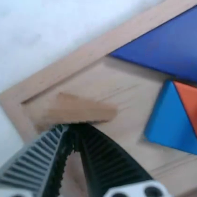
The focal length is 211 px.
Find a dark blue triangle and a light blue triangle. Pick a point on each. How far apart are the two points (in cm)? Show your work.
Dark blue triangle: at (179, 44), depth: about 10.1 cm
Light blue triangle: at (168, 121), depth: about 10.8 cm
Difference across the image: about 3.8 cm
Depth difference = 10.8 - 10.1 = 0.7 cm
Distance = sqrt(difference across the image^2 + depth difference^2) = sqrt(3.8^2 + 0.7^2) = 3.9 cm
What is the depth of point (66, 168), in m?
0.123
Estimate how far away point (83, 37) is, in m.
0.108
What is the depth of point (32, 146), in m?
0.095
